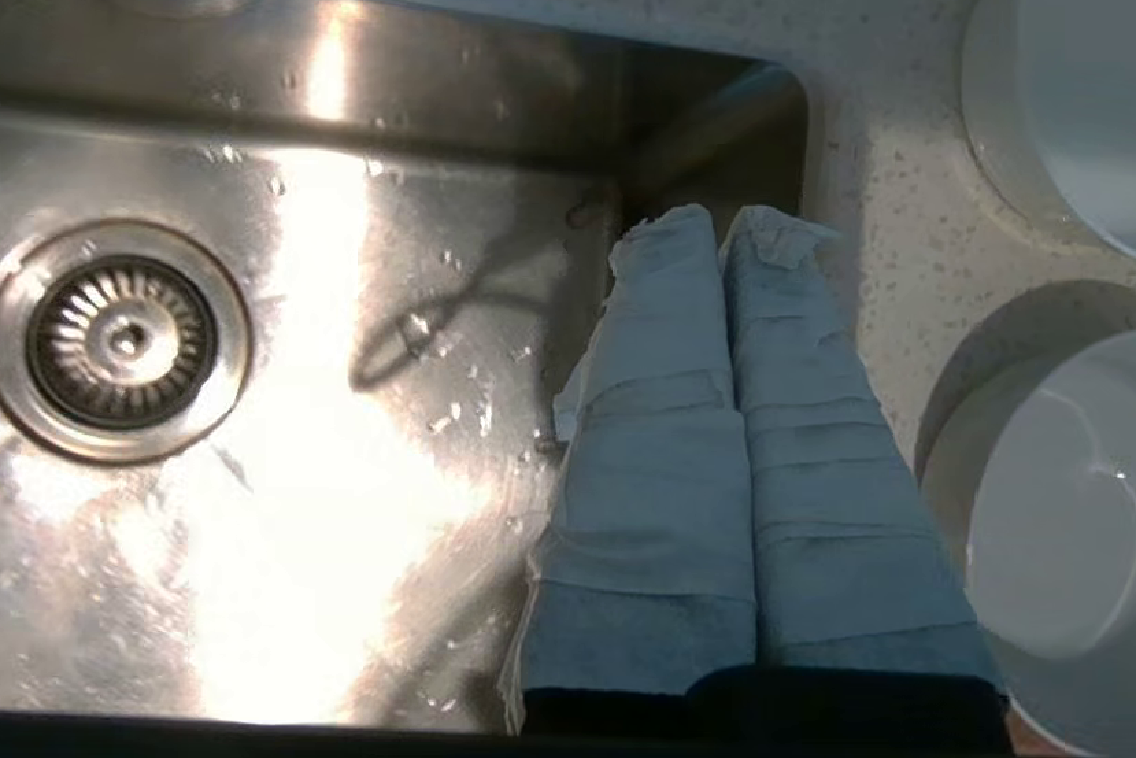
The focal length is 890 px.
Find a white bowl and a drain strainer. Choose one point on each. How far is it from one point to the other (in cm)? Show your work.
White bowl: pixel (1128, 492), depth ≈ 31.9 cm
Drain strainer: pixel (117, 324), depth ≈ 45.0 cm
Offset across the image ≈ 44.8 cm
Depth offset = 45.0 - 31.9 = 13.1 cm
Total distance = √(offset across the image² + depth offset²) = √(44.8² + 13.1²) = 46.7 cm
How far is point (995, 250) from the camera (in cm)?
30.5
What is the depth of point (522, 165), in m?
0.484
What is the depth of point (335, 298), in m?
0.474
